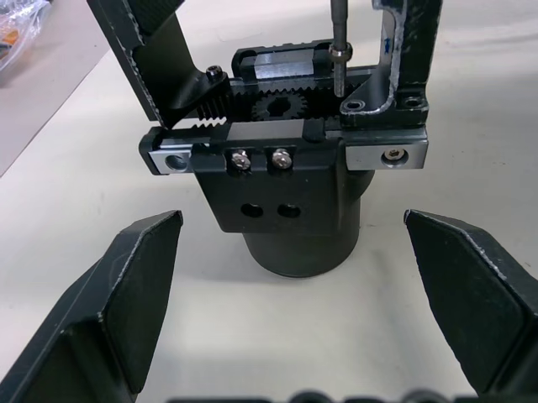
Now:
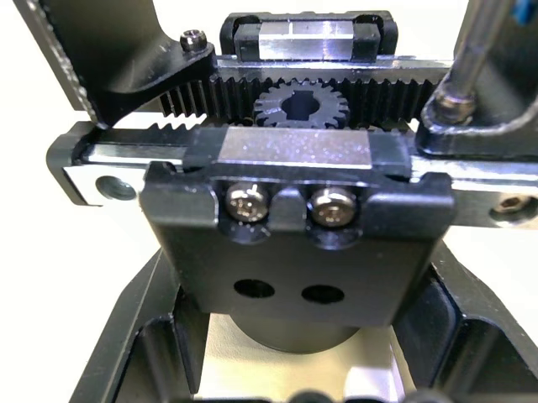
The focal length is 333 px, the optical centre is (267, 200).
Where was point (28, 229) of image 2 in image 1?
[106, 201]
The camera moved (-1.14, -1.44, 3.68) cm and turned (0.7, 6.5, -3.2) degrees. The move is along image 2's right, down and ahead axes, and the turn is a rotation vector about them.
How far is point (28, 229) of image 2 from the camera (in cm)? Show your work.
Match in image 1: (106, 201)
Lens distortion: small
Without the rotation = (106, 201) rotated by (-0.7, -6.5, 3.2) degrees = (57, 195)
Parallax in y = 195 - 229 = -34 px
Pixels from centre = 195 - 200 = -5 px
Depth = (focal length * move down - pixels from centre * move ahead) / parallax = (333 * (-1.44) - (-5) * 3.68) / (-34) = (-479.52 - (-18.4)) / (-34) = -461.12 / (-34) = 13.6 cm
